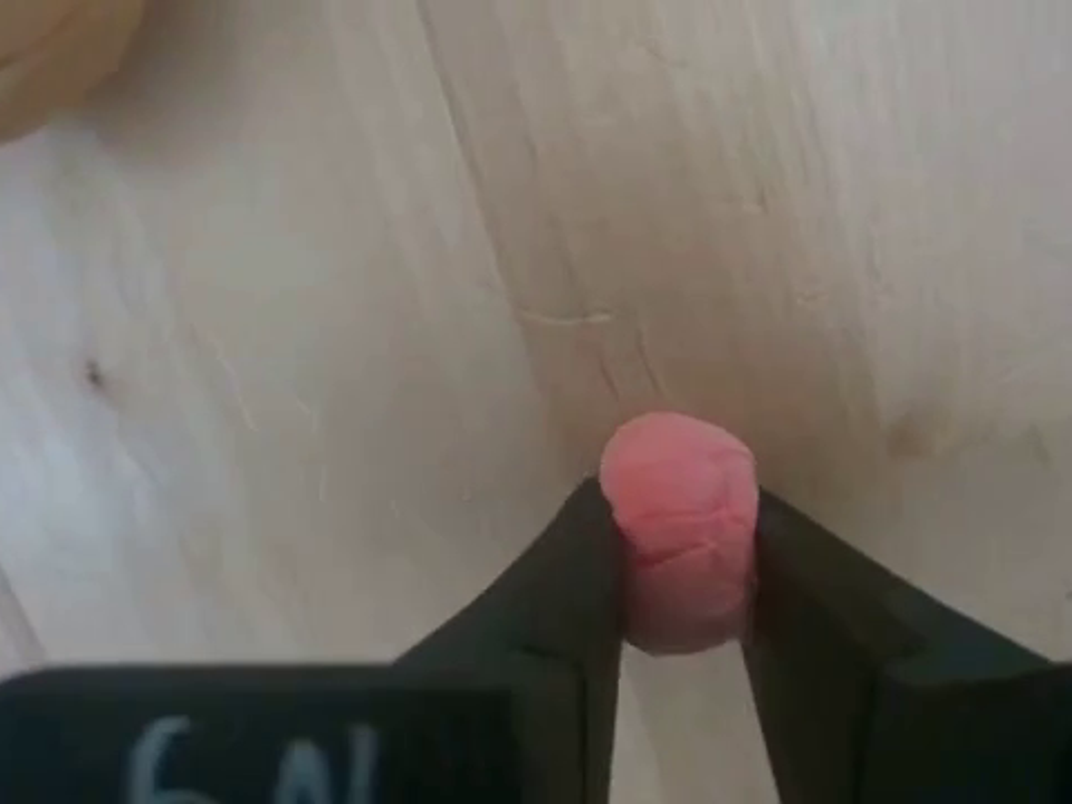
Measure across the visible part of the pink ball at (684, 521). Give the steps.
Physical size ≈ 3.0 cm
Endpoints: (668, 413), (704, 649)
Apparent size = √((704 − 668)² + (649 − 413)²) = 239 px
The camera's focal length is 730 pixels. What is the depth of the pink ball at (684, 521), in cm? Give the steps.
Depth = focal length × physical size / apparent size = 730 × 3.0 / 239 = 9.2 cm
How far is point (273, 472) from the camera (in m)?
0.100
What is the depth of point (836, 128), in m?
0.088
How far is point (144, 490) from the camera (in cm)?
10.2
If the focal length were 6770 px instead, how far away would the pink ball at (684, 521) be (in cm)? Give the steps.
Depth = focal length × physical size / apparent size = 6770 × 3.0 / 239 = 85.0 cm
